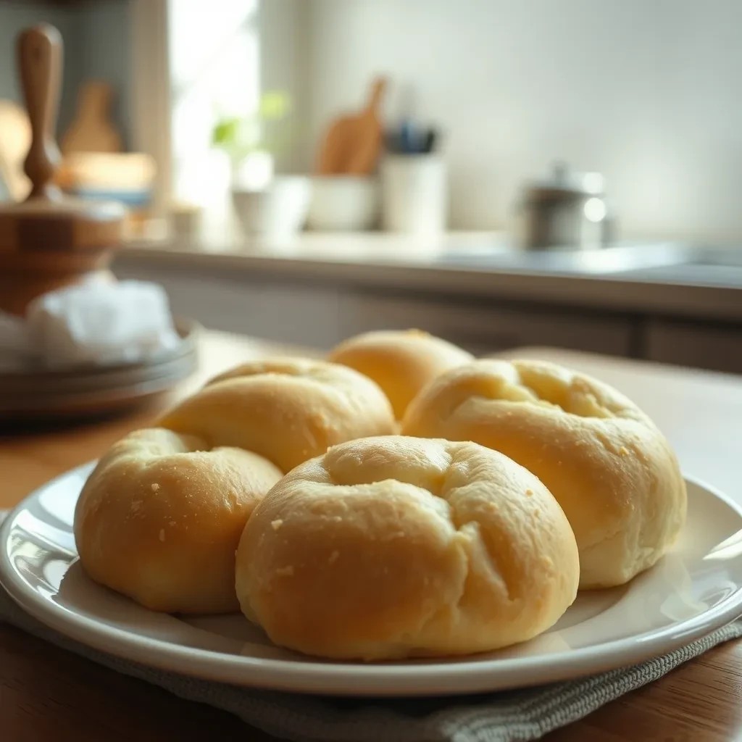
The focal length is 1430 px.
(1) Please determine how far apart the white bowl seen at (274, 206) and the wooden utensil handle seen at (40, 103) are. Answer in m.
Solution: 0.964 meters
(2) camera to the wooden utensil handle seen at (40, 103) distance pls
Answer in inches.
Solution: 47.3 inches
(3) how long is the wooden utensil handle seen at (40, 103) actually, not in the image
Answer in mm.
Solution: 145 millimeters
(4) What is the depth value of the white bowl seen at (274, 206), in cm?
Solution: 215.7 centimeters
